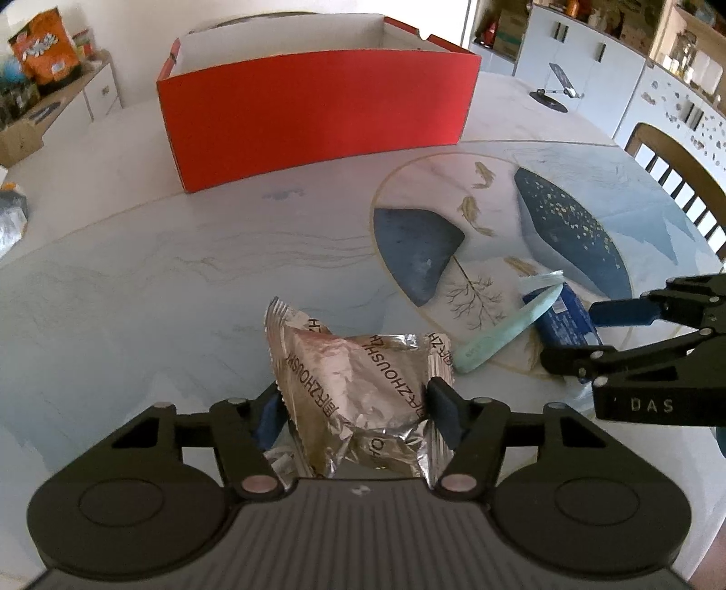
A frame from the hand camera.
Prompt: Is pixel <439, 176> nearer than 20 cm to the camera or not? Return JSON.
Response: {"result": false}

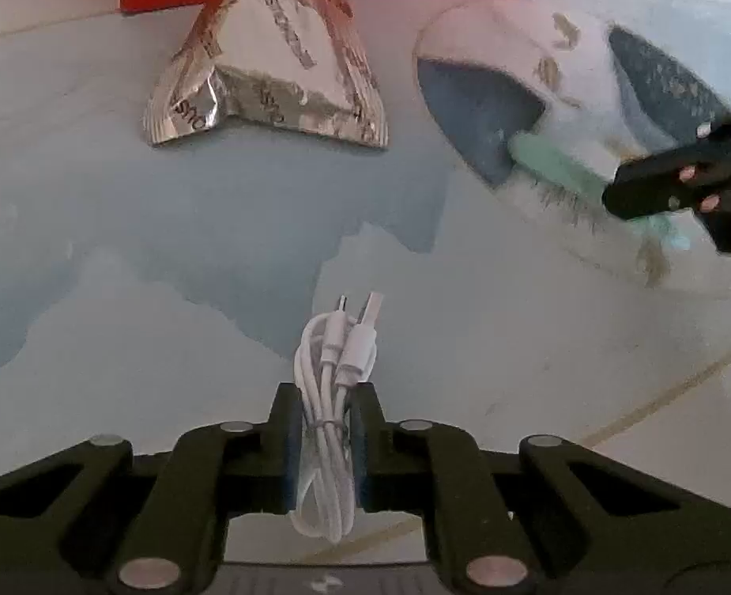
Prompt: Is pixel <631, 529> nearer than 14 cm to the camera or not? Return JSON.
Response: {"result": true}

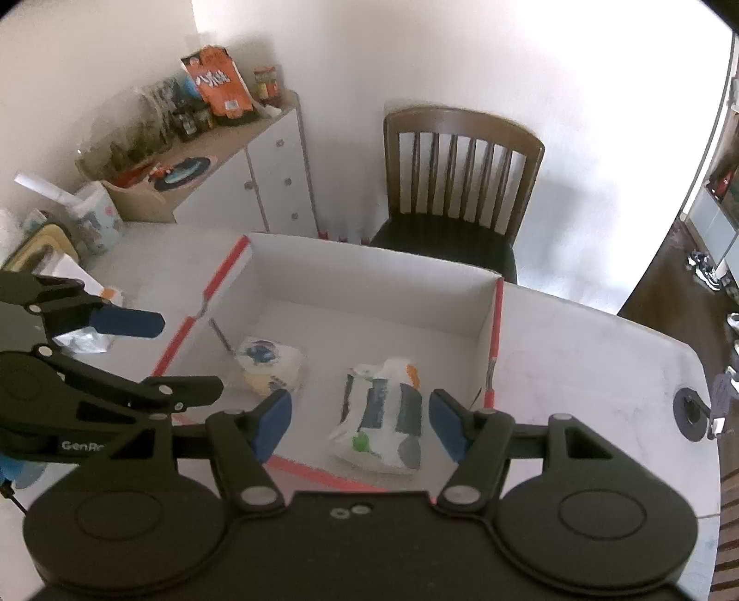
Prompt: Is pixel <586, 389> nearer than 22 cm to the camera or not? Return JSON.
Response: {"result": false}

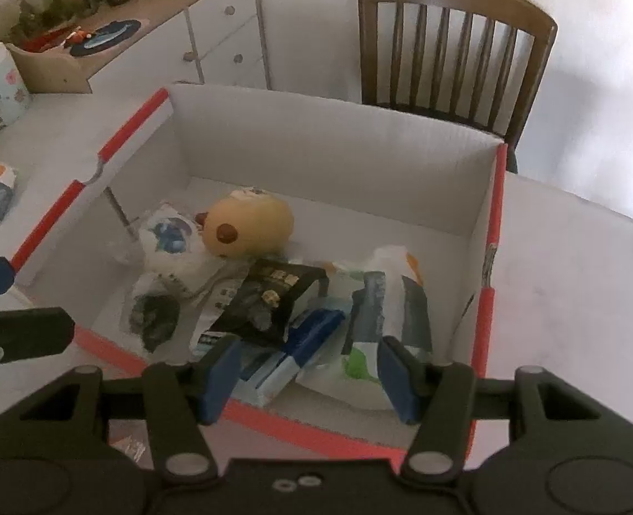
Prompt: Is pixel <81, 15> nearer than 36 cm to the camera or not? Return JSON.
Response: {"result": false}

